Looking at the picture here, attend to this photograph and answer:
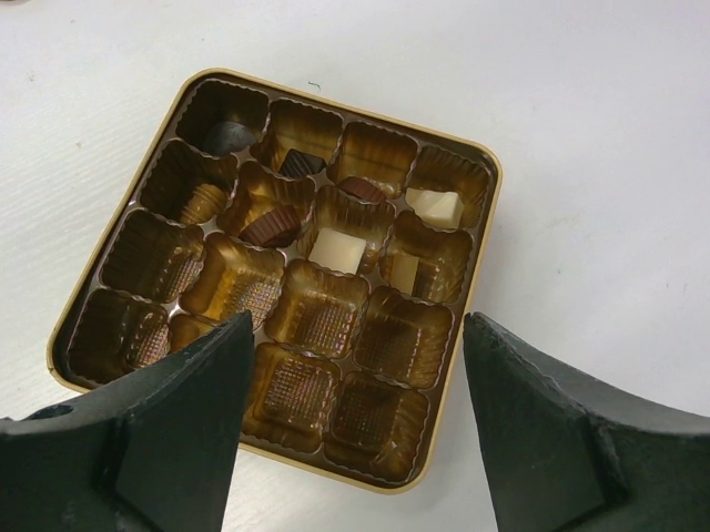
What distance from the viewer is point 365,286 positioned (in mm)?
237

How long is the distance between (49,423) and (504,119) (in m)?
0.32

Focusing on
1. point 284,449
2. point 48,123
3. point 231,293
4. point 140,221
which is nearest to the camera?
point 284,449

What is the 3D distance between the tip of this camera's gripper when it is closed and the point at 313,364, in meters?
0.11

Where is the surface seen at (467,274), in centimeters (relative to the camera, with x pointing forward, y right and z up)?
(23.7, 5.6, -0.4)

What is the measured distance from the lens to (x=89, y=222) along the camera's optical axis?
0.30 meters

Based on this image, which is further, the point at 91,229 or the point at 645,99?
the point at 645,99

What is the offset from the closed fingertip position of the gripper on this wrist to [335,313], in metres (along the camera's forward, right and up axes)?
(0.113, -0.011, -0.008)

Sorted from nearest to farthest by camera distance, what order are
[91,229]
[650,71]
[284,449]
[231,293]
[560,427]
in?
[560,427]
[284,449]
[231,293]
[91,229]
[650,71]

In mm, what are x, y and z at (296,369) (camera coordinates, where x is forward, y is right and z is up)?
(259, -31, -56)

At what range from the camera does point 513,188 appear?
311mm

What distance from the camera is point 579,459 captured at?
6.9 cm

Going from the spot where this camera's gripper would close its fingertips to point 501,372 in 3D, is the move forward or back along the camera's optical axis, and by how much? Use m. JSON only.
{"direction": "back", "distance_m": 0.043}

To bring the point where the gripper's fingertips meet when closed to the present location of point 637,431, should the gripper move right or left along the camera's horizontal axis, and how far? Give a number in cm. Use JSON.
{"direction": "right", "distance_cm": 3.3}

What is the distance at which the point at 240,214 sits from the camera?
26.1 centimetres

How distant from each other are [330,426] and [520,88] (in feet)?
0.85

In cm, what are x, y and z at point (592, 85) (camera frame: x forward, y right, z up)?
(33.7, 17.0, 12.8)

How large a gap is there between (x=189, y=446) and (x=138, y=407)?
2.0 centimetres

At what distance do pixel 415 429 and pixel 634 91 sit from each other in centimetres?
28.7

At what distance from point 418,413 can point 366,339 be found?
0.05 m

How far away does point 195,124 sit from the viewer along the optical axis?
0.881 feet

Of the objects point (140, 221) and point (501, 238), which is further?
point (501, 238)

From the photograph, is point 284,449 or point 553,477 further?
point 284,449

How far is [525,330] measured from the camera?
0.28 metres

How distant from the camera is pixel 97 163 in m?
0.31

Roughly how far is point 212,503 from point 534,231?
0.25m

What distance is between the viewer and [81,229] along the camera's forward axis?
29.5 cm
